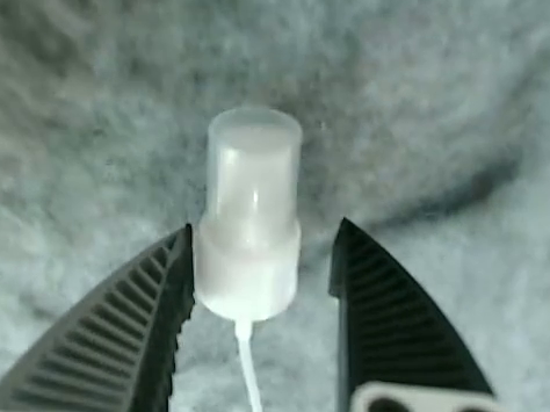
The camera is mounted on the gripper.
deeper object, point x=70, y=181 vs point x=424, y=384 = point x=70, y=181
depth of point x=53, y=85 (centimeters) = 9
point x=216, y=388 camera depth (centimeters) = 17
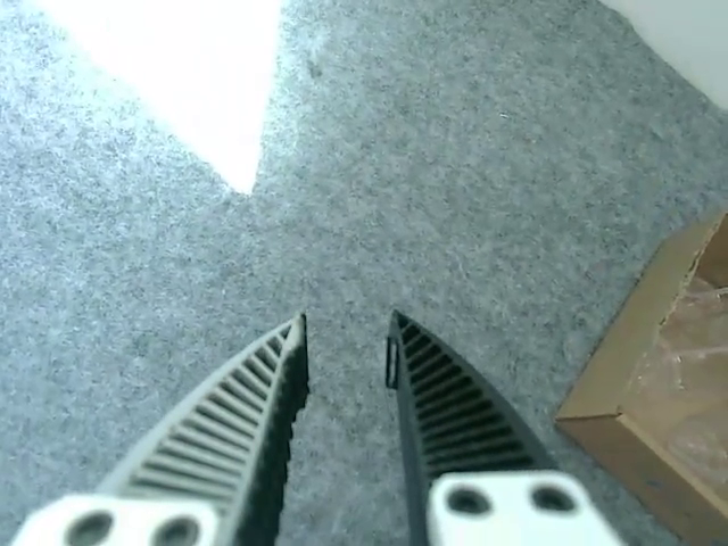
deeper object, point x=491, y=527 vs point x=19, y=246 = point x=19, y=246
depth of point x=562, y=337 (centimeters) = 29
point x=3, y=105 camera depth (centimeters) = 26
